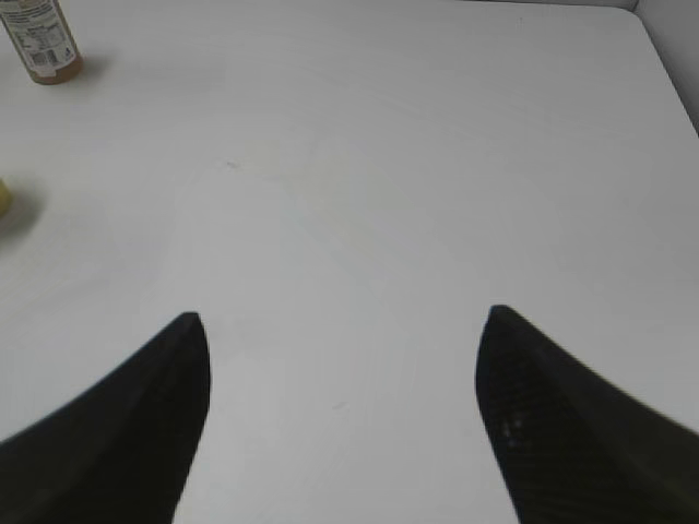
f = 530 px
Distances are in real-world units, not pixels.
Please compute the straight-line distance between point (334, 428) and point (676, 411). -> about 0.207 meters
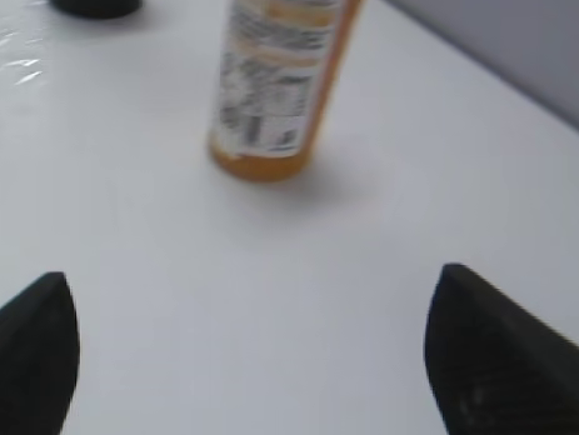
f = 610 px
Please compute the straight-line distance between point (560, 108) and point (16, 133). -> about 0.298 meters
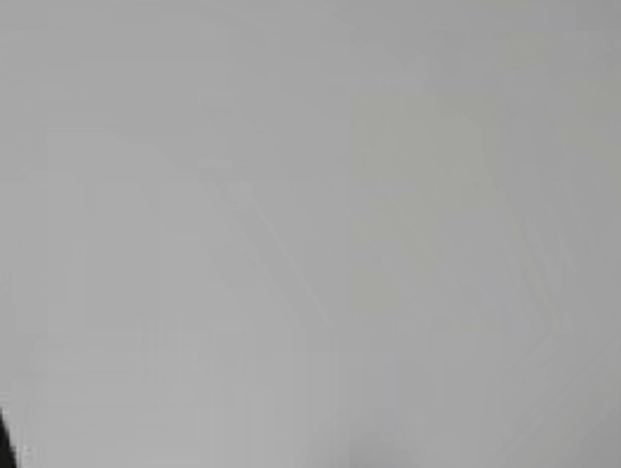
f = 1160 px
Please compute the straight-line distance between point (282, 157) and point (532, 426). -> about 0.071 meters
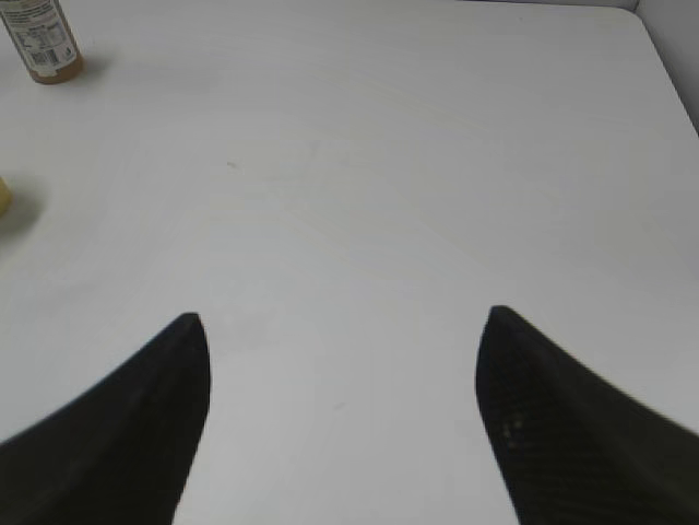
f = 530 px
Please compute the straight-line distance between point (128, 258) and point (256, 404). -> about 0.152 meters
